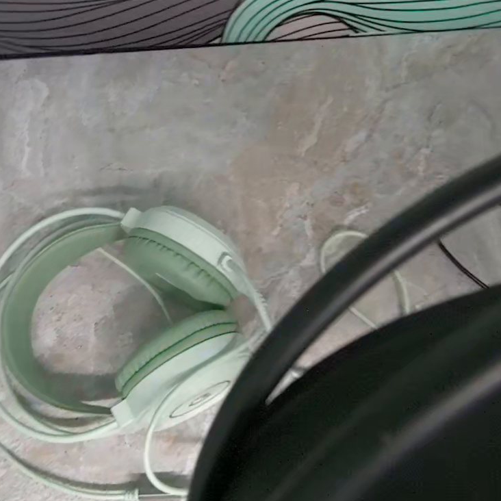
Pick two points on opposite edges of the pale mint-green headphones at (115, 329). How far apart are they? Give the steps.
Real size ≈ 23.6 cm
Opposite edges: (38, 479), (178, 208)
Size in pixels = √((178 − 38)² + (479 − 208)²) = 305 px
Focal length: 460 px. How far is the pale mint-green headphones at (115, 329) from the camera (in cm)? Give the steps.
Distance = focal length × real size ÷ size in pixels = 460 × 23.6 ÷ 305 = 35.6 cm
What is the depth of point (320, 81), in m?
0.50
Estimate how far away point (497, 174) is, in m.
0.07
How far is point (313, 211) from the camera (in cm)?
45.3
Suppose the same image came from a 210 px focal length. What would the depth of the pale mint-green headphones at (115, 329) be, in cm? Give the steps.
Distance = focal length × real size ÷ size in pixels = 210 × 23.6 ÷ 305 = 16.2 cm
